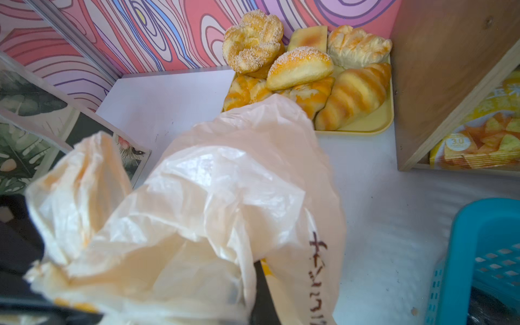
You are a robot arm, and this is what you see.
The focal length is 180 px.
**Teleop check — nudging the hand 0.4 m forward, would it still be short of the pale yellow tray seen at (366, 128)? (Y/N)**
N.

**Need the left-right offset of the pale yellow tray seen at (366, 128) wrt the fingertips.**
Right by 190 mm.

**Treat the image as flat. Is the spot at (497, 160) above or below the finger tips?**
Above.

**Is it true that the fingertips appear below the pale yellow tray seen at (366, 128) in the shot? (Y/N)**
Y.

